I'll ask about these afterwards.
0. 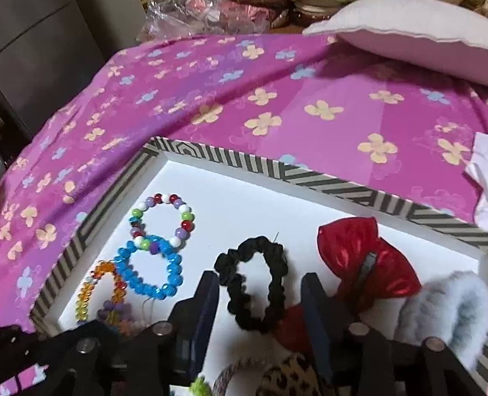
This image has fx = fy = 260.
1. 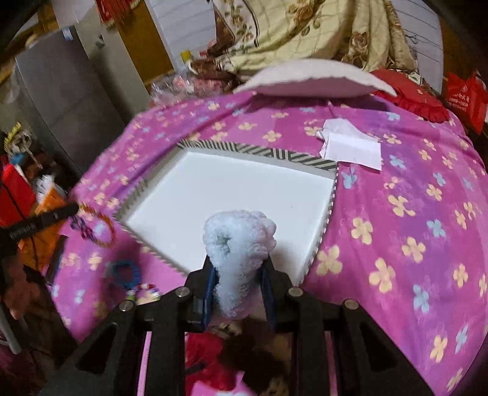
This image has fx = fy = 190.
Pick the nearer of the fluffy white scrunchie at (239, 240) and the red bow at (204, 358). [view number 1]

the fluffy white scrunchie

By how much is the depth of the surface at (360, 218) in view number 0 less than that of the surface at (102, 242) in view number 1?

0.141 meters

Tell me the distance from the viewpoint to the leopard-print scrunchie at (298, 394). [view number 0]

around 0.106 meters

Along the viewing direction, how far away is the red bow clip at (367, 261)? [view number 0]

around 0.149 meters

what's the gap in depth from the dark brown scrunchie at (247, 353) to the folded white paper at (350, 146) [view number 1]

around 0.131 meters

